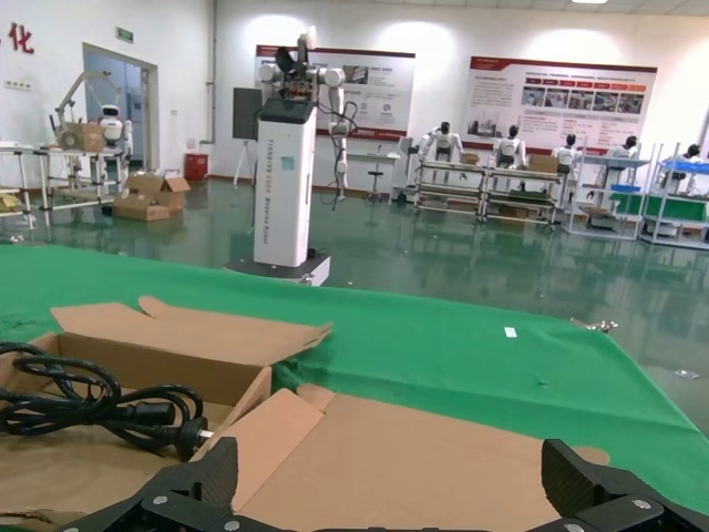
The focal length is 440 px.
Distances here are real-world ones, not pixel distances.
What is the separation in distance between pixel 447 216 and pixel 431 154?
907 mm

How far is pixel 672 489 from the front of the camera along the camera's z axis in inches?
15.38

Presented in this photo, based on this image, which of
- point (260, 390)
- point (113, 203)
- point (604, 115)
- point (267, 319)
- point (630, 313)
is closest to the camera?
point (260, 390)

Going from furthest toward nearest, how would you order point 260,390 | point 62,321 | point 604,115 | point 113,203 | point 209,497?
point 604,115
point 113,203
point 62,321
point 260,390
point 209,497

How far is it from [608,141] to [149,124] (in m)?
6.43

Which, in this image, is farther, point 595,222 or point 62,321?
point 595,222

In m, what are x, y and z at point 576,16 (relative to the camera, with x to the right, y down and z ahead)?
(2.914, -3.351, 5.690)

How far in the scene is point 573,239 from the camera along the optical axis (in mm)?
5254

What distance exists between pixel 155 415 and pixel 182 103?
7052 millimetres

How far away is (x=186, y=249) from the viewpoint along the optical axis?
376.4 centimetres

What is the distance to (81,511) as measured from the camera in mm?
308

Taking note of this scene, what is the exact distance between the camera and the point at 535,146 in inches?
241.35

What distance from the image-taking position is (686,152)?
5.51m

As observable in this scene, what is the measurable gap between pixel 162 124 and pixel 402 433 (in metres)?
6.83

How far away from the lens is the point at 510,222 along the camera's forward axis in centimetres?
590.9

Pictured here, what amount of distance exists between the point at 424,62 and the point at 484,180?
191.1cm

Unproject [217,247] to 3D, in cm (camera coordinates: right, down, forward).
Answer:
(-125.3, -18.9, 390.6)

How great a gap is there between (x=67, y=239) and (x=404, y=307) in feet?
12.98

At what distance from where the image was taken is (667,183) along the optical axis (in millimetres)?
5150

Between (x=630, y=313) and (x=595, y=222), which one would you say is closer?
(x=630, y=313)

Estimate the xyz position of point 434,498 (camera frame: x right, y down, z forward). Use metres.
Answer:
(0.062, 0.184, 0.346)

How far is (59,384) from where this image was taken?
40.9 centimetres

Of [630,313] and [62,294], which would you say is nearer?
[62,294]
